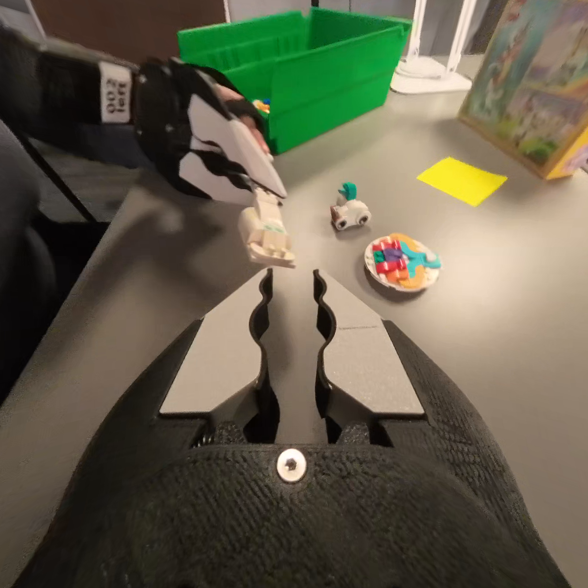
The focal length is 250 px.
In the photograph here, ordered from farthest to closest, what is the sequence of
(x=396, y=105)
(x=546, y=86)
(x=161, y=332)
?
(x=396, y=105) > (x=546, y=86) > (x=161, y=332)

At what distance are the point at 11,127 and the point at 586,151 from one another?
2.165 feet

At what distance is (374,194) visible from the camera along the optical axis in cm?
29.8

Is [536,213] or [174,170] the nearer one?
[174,170]

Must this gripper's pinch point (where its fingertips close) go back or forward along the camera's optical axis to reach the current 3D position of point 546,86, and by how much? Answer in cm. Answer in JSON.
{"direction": "forward", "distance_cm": 13.6}

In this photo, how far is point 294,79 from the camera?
0.29 metres

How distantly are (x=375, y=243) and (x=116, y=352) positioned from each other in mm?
236

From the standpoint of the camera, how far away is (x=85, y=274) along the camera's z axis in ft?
0.75

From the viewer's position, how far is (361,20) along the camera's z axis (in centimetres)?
41.4

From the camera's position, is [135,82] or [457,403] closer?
[457,403]

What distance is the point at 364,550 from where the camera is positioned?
0.04 metres

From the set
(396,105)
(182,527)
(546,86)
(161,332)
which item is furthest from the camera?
(396,105)

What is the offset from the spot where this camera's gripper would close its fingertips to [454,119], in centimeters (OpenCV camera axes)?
(26.8, -27.8, 25.9)

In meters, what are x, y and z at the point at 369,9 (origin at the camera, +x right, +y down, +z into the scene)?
(0.631, -2.363, 2.052)

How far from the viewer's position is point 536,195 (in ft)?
0.96

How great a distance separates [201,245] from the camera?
0.823ft

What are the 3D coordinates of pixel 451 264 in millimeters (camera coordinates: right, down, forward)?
(148, -28, 232)

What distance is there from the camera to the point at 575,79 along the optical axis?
26.4 cm

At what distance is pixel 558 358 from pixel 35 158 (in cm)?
133.2

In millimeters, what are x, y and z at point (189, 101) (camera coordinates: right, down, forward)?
(-82, -151, 194)

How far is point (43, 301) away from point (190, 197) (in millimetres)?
212

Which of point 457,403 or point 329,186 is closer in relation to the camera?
point 457,403

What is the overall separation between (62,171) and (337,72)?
6.974 feet

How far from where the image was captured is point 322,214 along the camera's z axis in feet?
0.91

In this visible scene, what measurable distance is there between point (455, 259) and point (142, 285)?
0.29m

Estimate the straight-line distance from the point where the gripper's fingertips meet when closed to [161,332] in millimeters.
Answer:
120

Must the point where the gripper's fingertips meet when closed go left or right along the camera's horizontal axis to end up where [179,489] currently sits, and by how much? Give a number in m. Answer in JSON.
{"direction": "left", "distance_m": 0.021}
